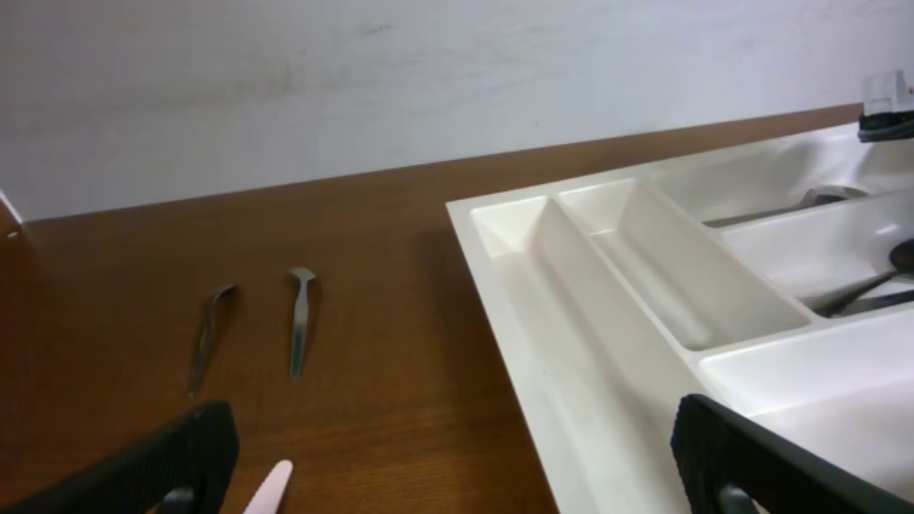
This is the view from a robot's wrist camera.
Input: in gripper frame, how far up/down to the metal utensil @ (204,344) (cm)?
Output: down by 15.3
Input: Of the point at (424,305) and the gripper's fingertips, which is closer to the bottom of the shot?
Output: the gripper's fingertips
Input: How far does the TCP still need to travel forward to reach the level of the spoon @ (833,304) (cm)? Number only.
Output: 20.5
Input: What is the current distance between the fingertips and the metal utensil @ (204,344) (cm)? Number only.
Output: 34.3
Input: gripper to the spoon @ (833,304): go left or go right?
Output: right
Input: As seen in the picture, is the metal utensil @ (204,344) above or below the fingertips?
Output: above
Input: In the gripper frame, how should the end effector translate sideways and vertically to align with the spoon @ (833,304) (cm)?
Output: right by 26.4 / down by 10.0
